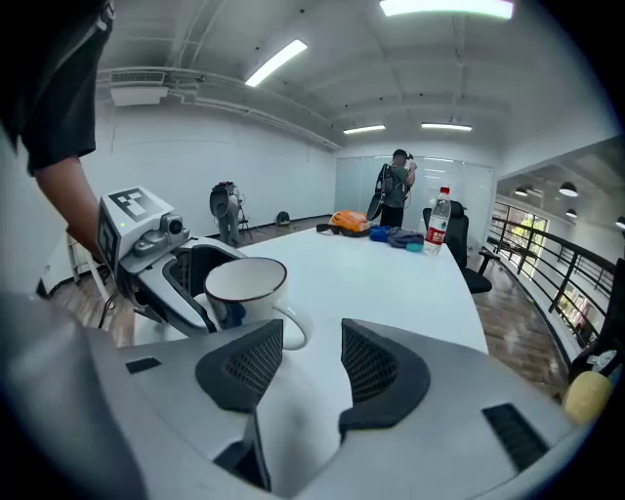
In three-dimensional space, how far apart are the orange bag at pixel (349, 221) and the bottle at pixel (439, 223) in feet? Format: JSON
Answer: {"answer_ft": 1.1}
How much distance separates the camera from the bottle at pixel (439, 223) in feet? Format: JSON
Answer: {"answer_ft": 1.3}
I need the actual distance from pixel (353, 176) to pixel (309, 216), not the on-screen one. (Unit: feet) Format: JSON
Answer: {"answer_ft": 7.7}
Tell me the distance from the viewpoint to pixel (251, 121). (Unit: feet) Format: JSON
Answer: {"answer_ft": 9.8}
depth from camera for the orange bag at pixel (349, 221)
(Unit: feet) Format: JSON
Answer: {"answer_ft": 2.0}
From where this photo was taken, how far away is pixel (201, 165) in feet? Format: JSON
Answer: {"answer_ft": 8.5}
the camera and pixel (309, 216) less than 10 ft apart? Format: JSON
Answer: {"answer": false}
